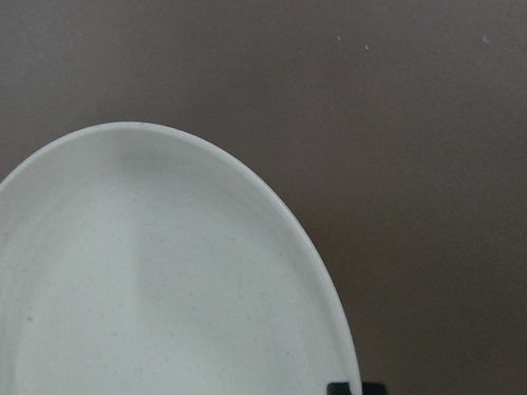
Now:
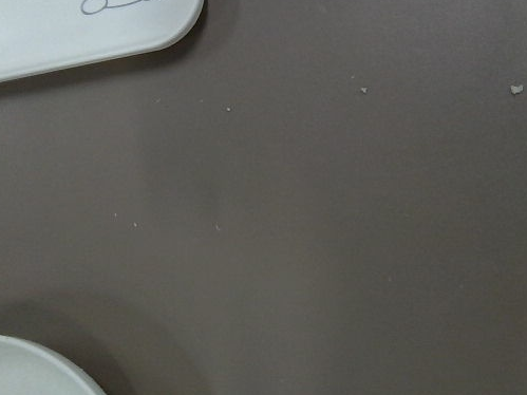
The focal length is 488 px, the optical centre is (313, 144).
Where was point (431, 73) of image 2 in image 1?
out of view
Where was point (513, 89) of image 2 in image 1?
out of view
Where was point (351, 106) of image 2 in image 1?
out of view
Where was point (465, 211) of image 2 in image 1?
out of view
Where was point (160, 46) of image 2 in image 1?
out of view
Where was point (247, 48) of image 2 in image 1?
out of view
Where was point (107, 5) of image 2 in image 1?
out of view
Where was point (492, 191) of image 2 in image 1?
out of view
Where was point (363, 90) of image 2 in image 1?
out of view
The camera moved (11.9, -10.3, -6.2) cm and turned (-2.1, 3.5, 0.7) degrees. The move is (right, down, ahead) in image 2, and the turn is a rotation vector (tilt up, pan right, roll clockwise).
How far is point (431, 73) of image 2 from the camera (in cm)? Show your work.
In image 1: out of view, so can't triangulate
Estimated depth ≈ 25.9 cm
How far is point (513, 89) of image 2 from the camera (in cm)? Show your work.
In image 1: out of view, so can't triangulate
Estimated depth ≈ 24.8 cm
